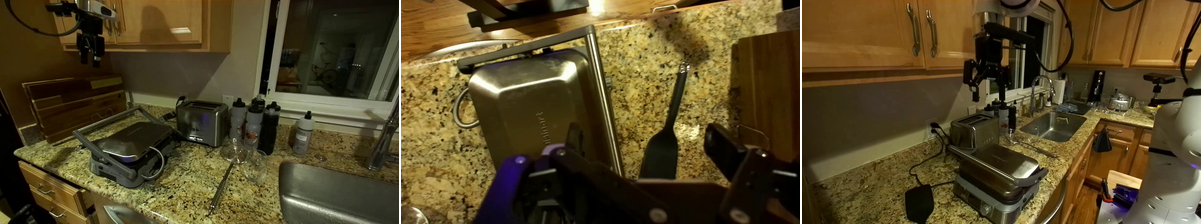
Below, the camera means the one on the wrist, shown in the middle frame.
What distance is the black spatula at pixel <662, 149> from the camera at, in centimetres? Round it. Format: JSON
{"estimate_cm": 61}
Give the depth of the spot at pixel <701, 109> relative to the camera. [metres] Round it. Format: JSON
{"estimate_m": 0.62}
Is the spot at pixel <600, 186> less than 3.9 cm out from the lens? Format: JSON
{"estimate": false}
